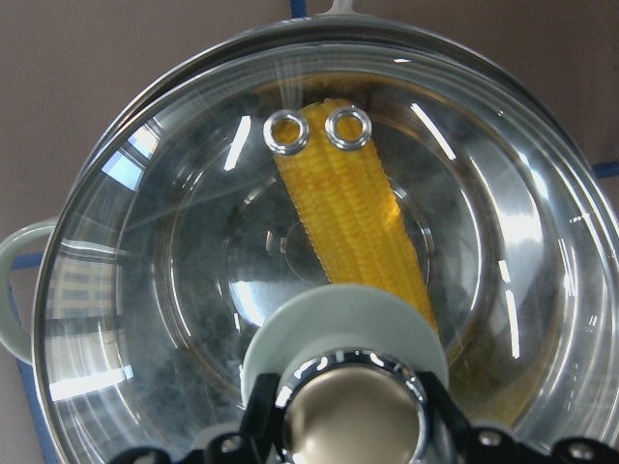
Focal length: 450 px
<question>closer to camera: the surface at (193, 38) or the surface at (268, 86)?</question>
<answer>The surface at (268, 86)</answer>
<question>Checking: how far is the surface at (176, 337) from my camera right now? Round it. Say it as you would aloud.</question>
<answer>Twenty-five centimetres</answer>
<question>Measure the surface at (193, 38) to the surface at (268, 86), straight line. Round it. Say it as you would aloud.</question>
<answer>Fourteen centimetres</answer>
